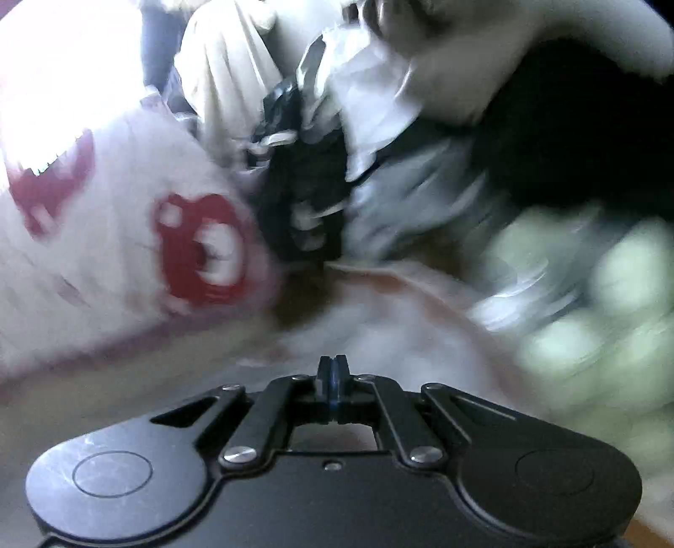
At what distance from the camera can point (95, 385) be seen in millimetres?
463

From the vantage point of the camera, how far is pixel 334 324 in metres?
0.571

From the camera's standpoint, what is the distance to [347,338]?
51.9cm

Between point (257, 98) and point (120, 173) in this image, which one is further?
point (257, 98)

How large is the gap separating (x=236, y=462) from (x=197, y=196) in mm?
518

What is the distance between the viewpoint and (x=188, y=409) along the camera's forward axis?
0.246 feet

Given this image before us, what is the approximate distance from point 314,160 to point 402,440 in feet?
1.590

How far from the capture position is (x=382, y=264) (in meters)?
0.408

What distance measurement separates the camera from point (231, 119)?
88.7 centimetres

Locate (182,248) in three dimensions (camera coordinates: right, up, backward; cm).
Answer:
(-27.0, 7.3, -49.1)

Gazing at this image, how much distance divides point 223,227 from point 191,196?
8.0 centimetres

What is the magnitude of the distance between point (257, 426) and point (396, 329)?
1.230ft

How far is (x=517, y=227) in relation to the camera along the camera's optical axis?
0.263m

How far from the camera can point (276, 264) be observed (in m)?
0.578

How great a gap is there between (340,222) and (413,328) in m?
0.210

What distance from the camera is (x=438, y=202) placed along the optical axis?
12.70 inches

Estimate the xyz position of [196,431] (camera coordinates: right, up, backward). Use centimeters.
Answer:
(-3.3, -3.2, -6.1)

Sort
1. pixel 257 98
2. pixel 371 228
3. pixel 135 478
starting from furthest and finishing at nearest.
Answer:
pixel 257 98 > pixel 371 228 > pixel 135 478

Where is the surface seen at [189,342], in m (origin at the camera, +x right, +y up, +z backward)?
(-0.285, -0.099, -0.547)

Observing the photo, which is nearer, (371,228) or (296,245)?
(371,228)

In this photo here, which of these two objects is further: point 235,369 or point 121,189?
point 235,369

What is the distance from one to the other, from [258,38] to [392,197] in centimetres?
113.1

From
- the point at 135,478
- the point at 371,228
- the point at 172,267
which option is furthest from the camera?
the point at 172,267
